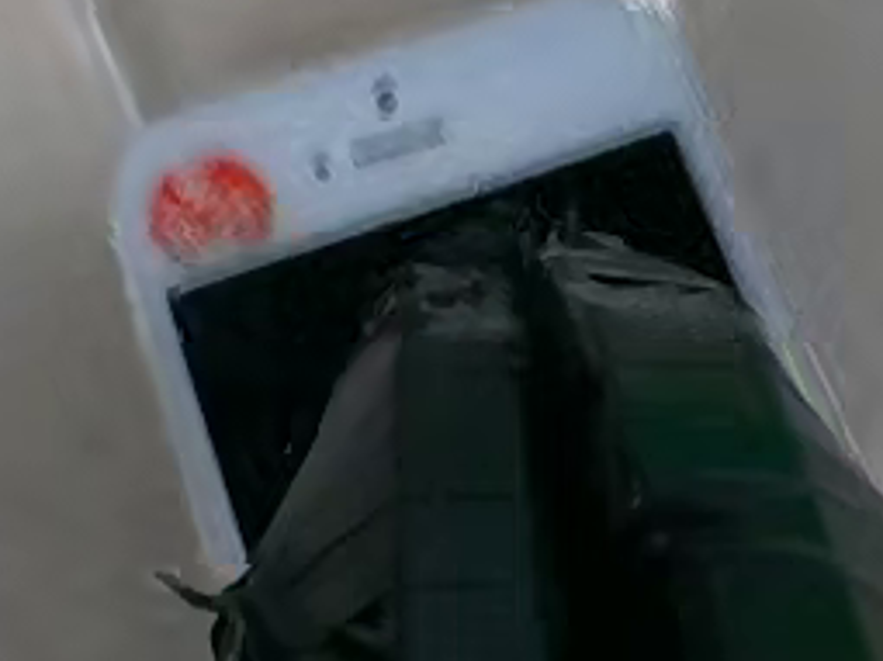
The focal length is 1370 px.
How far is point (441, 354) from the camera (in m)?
0.07
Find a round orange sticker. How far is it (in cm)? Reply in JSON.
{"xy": [212, 202], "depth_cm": 12.6}
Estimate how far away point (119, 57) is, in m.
0.14
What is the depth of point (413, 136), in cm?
12.8
